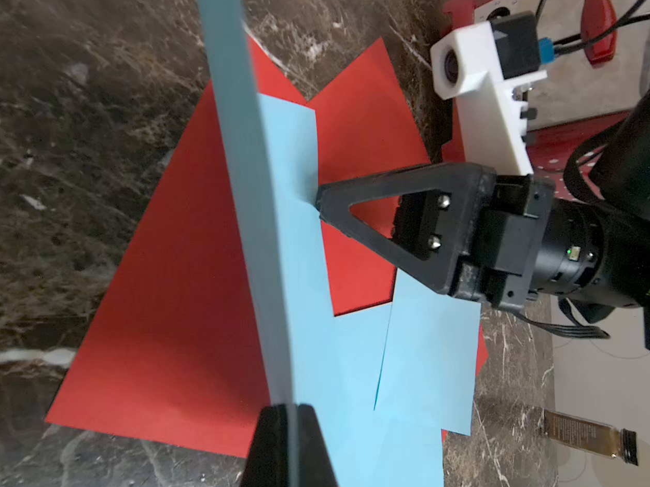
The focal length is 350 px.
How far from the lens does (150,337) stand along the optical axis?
5.40 inches

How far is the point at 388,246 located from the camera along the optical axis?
0.188m

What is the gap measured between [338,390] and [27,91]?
0.696 feet

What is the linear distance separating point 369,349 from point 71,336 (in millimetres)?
187

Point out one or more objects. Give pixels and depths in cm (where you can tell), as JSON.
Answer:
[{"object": "blue sheet", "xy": [238, 172]}, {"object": "red sheets", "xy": [168, 316], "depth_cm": 14.3}]

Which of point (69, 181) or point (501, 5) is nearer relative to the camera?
point (69, 181)

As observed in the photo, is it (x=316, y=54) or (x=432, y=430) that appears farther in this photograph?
(x=432, y=430)

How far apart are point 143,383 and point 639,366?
0.825 meters

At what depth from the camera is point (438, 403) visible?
0.333 m

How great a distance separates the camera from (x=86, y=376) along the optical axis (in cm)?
12.0

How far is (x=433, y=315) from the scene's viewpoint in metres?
0.333

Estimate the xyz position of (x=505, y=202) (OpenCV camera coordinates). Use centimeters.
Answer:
(8.5, -1.9, 17.8)

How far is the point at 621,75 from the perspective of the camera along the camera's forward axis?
27.9cm

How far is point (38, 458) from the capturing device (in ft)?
0.357

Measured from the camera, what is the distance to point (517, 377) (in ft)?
1.725

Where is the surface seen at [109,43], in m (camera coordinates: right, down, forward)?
(-0.087, -0.075, 0.128)

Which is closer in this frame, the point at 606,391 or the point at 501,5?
the point at 501,5

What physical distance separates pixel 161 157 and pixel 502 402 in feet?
1.605
